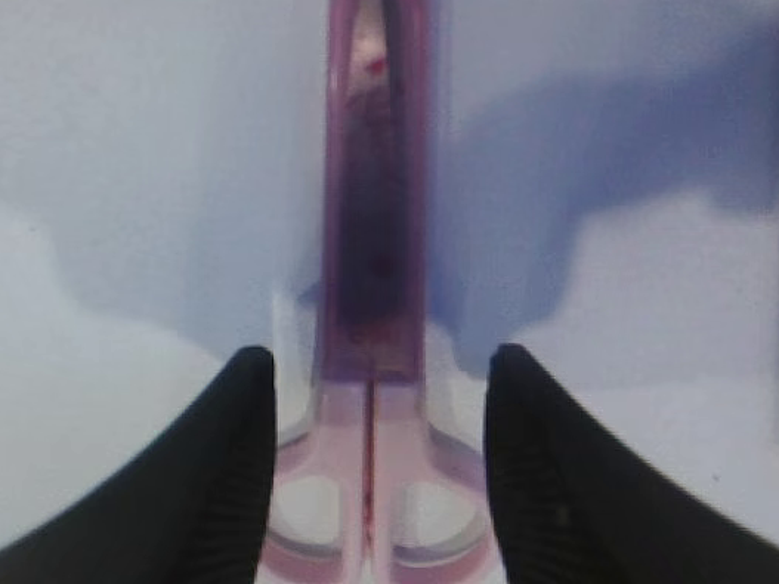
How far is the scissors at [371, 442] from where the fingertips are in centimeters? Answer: approximately 2.1 cm
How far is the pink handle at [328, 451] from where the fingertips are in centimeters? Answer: approximately 2.6 cm
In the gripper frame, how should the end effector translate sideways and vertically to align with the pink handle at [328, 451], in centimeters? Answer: left by 1.0 cm and down by 2.1 cm
